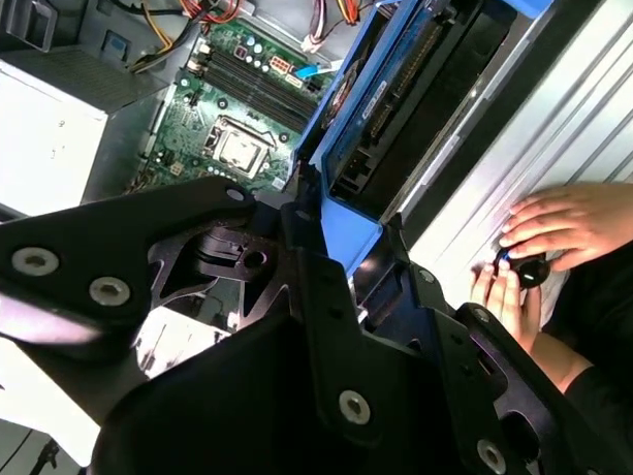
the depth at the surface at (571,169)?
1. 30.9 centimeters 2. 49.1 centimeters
2.

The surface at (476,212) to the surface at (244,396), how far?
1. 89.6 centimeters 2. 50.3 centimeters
2.

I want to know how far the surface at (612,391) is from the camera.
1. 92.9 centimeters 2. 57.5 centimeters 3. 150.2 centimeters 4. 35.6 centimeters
2.

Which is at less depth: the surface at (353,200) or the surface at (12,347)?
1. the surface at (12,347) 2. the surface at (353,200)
1.

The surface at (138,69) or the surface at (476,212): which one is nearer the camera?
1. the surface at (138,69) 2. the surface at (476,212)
1.

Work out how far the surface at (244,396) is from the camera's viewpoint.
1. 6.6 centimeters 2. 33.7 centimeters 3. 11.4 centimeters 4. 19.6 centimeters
1.

